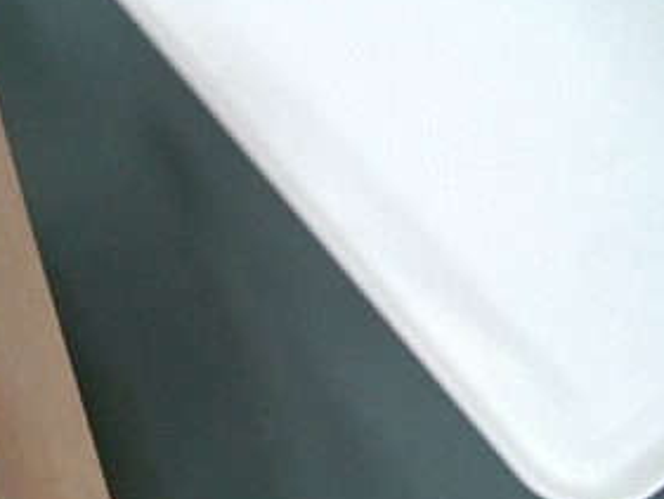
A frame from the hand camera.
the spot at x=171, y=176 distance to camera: 389 mm
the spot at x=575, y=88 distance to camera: 346 mm
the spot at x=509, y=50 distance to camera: 350 mm
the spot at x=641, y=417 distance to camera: 350 mm
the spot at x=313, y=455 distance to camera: 383 mm
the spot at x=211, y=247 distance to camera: 387 mm
